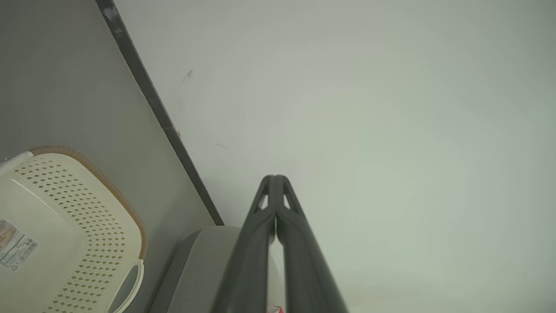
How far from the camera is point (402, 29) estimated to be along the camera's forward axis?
364mm

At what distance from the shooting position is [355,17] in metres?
0.37

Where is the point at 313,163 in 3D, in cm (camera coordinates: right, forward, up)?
(9.2, 54.1, 0.6)

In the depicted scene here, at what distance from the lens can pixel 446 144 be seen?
461 mm

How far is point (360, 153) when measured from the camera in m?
0.50

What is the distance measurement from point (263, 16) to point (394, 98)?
11.84 inches

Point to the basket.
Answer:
(86, 209)

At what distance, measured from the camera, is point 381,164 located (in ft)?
1.67

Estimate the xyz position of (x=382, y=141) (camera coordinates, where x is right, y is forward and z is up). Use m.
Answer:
(0.237, 0.473, 0.056)

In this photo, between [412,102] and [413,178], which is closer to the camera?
[412,102]

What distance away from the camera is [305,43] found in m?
0.40

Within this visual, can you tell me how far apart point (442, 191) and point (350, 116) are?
1.071 feet

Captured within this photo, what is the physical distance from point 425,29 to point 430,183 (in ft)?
1.14

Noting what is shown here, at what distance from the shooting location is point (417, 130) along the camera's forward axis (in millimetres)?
452

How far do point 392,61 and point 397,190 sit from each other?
1.044 ft

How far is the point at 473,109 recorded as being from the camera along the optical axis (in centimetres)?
41.6

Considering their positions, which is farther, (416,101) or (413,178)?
(413,178)
